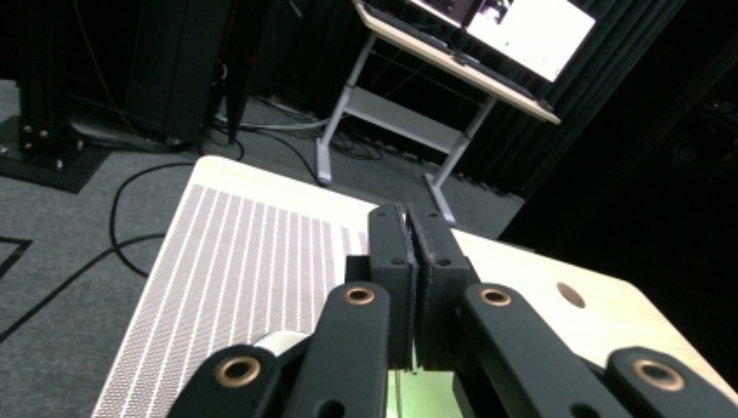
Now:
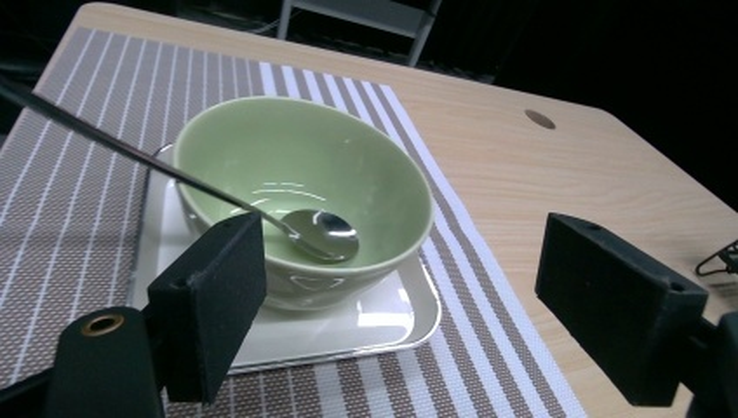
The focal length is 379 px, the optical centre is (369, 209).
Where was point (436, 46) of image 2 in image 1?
[468, 161]
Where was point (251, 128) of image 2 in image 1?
hidden
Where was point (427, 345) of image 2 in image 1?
out of view
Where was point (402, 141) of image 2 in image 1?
hidden
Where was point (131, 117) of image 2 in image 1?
[228, 288]
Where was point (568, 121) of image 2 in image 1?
[596, 296]
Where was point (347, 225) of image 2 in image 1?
out of view
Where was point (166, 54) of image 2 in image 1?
[257, 215]
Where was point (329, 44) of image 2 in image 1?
[369, 145]
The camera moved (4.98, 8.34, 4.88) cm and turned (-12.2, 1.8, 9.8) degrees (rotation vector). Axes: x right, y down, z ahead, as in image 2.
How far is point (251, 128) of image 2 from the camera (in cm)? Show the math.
Match in image 1: hidden, so can't triangulate
Estimated depth ~ 20.7 cm
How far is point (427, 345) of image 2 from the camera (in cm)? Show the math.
Match in image 1: out of view, so can't triangulate
Estimated depth ~ 21.1 cm
